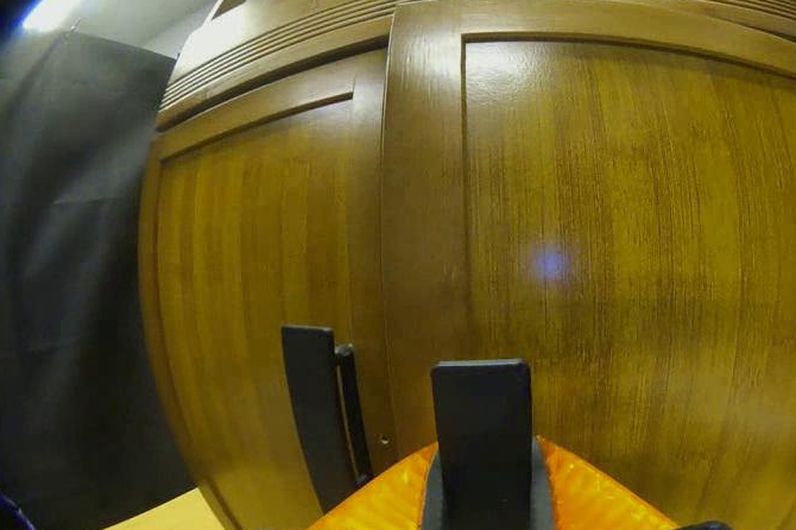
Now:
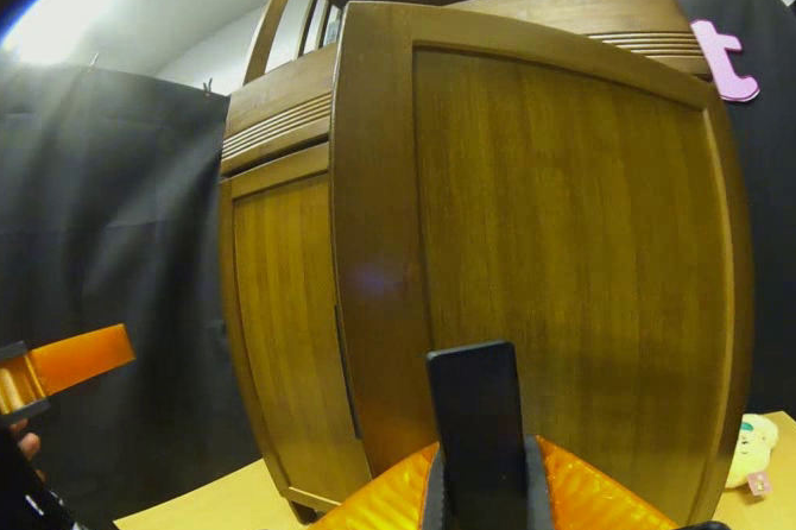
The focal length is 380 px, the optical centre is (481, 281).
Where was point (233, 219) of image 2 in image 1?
[160, 184]
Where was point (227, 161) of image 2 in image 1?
[164, 112]
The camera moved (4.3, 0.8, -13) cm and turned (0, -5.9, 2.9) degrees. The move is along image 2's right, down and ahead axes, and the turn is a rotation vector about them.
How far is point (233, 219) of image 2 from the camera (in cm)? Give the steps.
Same point in image 1: (160, 184)
Lens distortion: too large to triangulate
Estimated depth ≈ 38.6 cm
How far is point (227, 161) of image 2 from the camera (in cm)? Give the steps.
Same point in image 1: (164, 112)
Lens distortion: too large to triangulate
Estimated depth ≈ 38.3 cm
